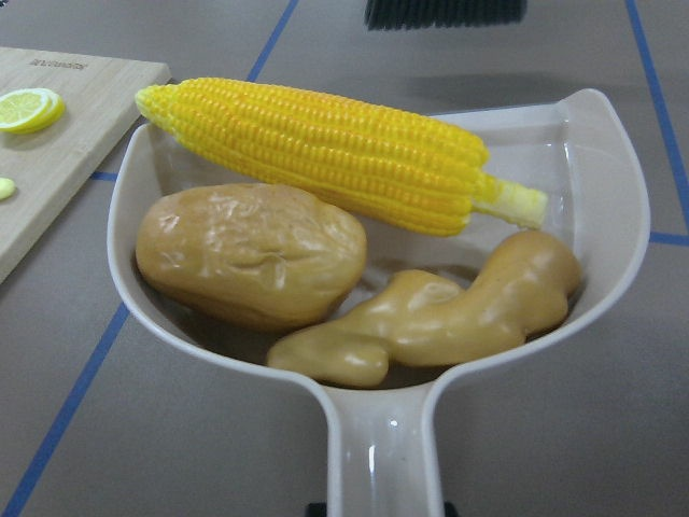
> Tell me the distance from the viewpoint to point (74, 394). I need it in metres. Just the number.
0.326
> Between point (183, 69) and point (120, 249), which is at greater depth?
point (183, 69)
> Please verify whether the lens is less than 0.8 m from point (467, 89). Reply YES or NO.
YES
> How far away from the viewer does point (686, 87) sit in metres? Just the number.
0.424
